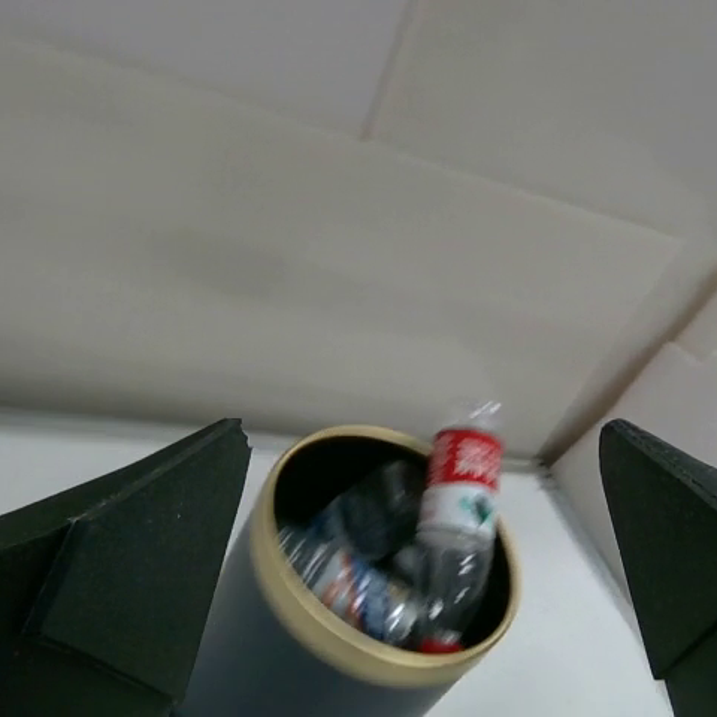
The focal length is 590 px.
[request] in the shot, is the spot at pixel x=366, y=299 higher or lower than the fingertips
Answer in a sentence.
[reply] The spot at pixel x=366, y=299 is higher in the shot.
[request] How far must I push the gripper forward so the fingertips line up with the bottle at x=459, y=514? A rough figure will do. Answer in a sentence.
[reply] In the pointing direction, the distance still to close between the jaws and the bottle at x=459, y=514 is 0.12 metres.
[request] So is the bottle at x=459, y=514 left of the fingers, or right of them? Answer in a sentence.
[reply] For alignment with the bottle at x=459, y=514, the direction of travel is right.
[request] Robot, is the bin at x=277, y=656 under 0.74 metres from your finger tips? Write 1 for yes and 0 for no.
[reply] 1
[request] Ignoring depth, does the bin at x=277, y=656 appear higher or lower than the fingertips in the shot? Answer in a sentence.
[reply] The bin at x=277, y=656 is lower in the shot.
